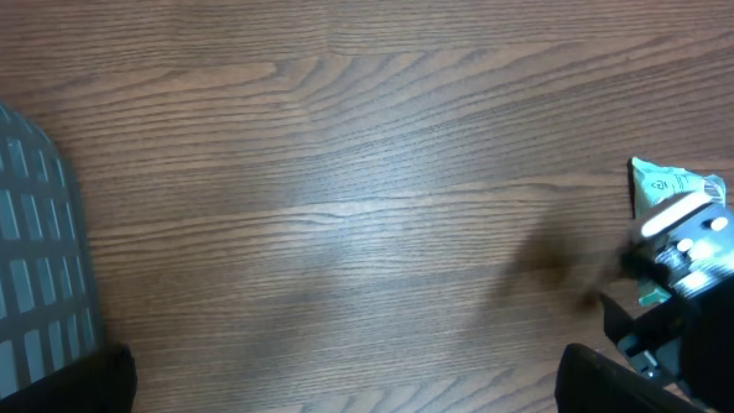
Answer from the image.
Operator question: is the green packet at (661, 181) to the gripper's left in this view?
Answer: Nope.
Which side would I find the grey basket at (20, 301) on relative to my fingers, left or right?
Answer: Left.
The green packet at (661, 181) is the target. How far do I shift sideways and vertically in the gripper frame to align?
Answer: Right by 0.297 m, down by 0.054 m.
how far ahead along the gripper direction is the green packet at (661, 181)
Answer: 0.276 m.
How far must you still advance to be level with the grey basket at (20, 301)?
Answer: 0.090 m.
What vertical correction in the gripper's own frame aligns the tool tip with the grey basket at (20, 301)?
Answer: Down by 0.050 m.
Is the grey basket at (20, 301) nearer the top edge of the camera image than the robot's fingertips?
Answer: Yep.
